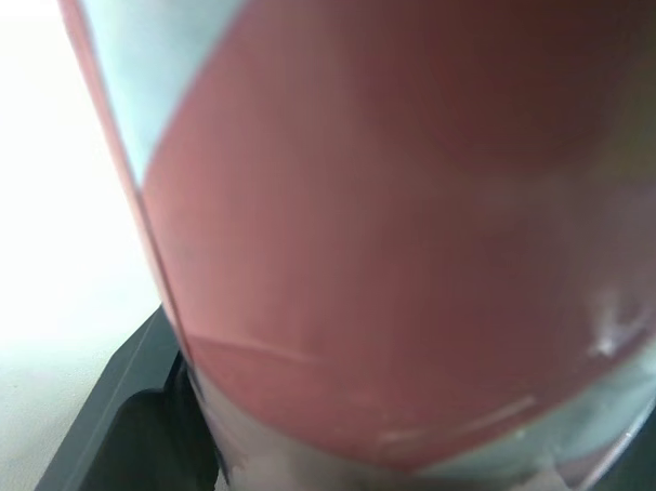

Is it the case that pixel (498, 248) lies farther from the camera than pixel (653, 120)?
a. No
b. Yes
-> a
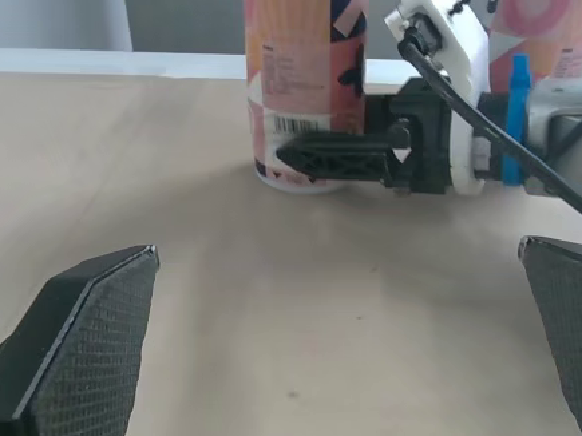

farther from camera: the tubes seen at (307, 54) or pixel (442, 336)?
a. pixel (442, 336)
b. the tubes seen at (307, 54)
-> b
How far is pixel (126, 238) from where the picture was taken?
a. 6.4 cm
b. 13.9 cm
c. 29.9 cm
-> c
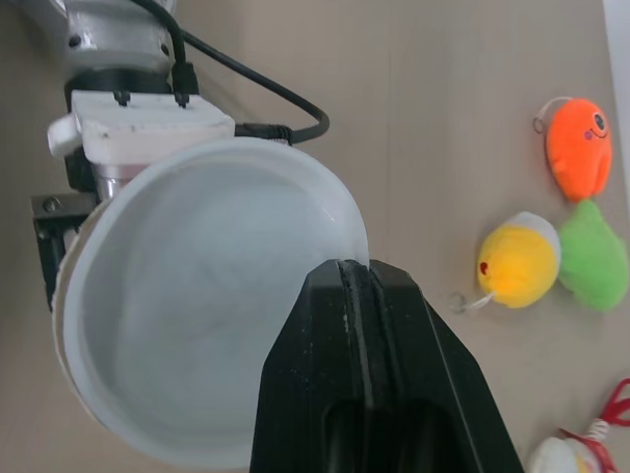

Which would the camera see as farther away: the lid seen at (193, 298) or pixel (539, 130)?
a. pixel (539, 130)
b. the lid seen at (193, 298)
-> a
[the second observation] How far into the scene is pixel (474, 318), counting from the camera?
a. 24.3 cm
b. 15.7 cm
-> a
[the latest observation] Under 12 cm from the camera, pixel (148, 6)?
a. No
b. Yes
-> a
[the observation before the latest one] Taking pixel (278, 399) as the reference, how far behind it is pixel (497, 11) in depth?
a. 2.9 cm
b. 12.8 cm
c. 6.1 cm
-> b
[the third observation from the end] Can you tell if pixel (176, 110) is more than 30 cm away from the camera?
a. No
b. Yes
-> a
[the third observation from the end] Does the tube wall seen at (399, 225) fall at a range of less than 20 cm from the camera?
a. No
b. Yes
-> b
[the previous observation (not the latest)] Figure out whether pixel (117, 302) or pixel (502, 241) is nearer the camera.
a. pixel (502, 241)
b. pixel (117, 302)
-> b
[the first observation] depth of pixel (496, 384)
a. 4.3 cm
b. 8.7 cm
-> b
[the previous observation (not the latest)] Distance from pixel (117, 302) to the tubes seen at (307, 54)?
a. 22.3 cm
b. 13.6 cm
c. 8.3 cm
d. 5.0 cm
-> a
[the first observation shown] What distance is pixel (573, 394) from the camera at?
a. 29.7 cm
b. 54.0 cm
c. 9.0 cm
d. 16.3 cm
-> c
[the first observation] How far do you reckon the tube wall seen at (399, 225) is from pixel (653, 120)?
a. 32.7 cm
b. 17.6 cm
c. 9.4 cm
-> c
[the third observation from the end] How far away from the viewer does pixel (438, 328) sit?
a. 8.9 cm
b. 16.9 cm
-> a
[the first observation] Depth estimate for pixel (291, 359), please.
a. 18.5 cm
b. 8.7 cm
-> b
